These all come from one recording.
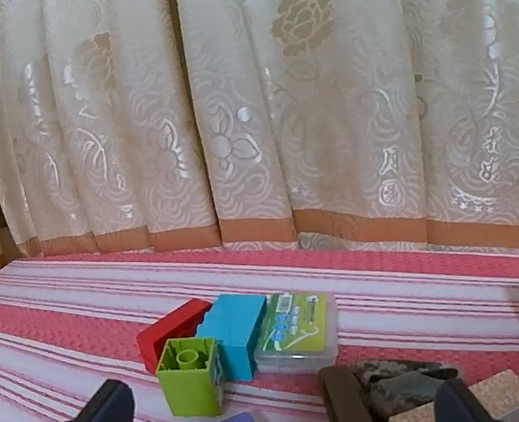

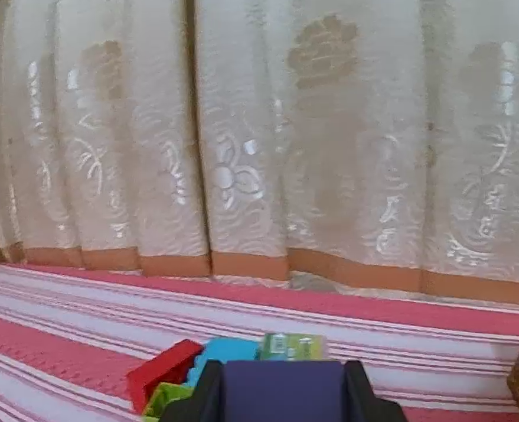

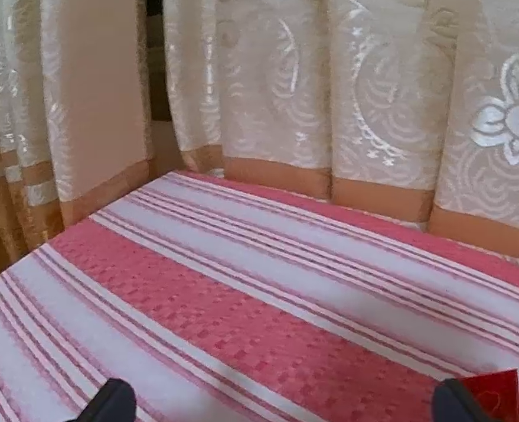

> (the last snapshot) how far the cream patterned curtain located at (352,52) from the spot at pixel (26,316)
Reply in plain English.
A straight line from the cream patterned curtain located at (352,52) to the spot at pixel (26,316) would be 31.4 cm long.
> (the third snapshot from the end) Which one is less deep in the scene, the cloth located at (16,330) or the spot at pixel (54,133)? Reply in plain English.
For the cloth located at (16,330) versus the spot at pixel (54,133), closer to the camera is the cloth located at (16,330).
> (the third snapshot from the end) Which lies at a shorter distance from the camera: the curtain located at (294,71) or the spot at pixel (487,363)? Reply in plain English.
Of the curtain located at (294,71) and the spot at pixel (487,363), the shallower in depth is the spot at pixel (487,363).
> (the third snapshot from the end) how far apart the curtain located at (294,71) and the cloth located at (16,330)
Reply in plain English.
The actual distance between the curtain located at (294,71) and the cloth located at (16,330) is close to 41.0 cm.
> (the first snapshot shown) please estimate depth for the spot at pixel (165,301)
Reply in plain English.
Seen from the camera, the spot at pixel (165,301) lies at a depth of 33.7 cm.
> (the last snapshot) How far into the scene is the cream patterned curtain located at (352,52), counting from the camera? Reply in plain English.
The photo places the cream patterned curtain located at (352,52) at a depth of 26.3 cm.
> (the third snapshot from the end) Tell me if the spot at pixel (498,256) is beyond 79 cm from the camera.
no
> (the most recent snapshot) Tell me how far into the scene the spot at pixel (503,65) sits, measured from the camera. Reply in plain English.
Measured from the camera, the spot at pixel (503,65) is 19.3 cm away.
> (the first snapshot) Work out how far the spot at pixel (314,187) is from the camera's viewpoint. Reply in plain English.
Measured from the camera, the spot at pixel (314,187) is 41.8 cm away.
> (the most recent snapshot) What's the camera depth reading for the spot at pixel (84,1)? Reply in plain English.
The estimated depth of the spot at pixel (84,1) from the camera is 26.7 cm.
